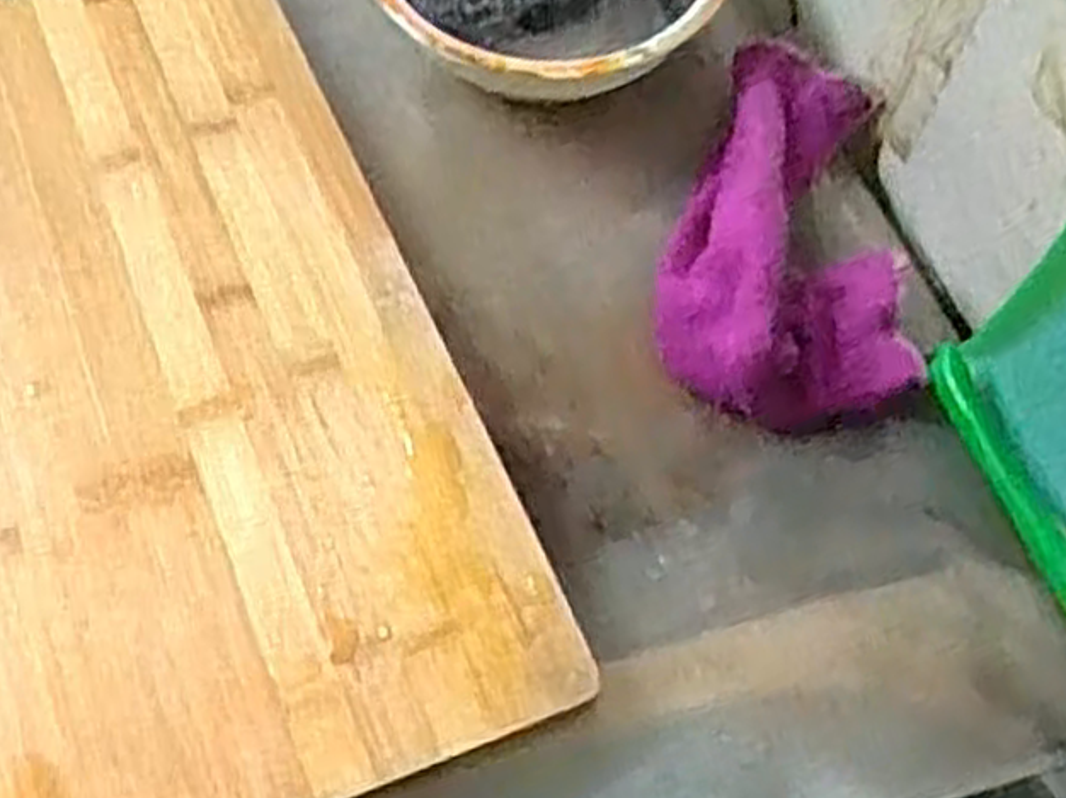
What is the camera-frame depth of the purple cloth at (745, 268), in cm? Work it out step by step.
Edges: (742, 46), (820, 425)
True span across the line of sight ≈ 15.4 cm
Apparent span = √((820 - 742)² + (425 - 46)²) = 387 px
Focal length ≈ 1300 px
Distance from the camera = focal length · true span / apparent span = 1300 · 15.4 / 387 = 51.7 cm
